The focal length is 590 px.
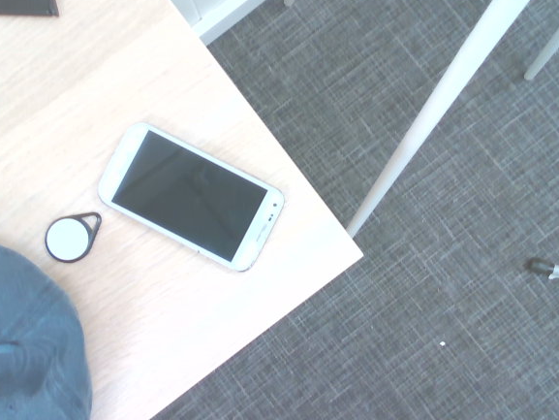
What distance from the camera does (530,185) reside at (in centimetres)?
121.4

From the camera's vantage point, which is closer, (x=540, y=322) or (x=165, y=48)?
(x=165, y=48)

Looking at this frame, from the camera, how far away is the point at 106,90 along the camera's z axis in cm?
45.8

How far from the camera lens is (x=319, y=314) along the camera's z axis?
1205 mm

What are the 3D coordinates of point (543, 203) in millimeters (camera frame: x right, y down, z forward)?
(542, -14, 1212)

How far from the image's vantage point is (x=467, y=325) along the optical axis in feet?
3.942

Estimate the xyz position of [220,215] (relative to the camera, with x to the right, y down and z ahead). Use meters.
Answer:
(-0.044, 0.004, 0.439)

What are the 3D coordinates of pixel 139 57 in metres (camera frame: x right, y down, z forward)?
(-0.109, -0.118, 0.458)

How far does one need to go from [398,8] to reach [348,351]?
0.726 m

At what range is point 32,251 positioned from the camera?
0.456 m

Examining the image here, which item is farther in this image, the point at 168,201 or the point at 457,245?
the point at 457,245

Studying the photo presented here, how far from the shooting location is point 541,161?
1.216 meters

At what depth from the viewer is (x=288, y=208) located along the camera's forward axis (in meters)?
0.446

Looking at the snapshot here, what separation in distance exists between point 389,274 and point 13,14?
909mm

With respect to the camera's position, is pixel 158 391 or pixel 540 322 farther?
pixel 540 322

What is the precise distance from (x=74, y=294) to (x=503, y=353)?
99.1cm

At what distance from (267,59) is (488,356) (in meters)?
0.766

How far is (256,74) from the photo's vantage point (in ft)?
4.109

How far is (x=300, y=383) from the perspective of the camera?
1.199 metres

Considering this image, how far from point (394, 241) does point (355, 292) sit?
0.440 feet

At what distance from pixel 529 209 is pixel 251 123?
36.71 inches
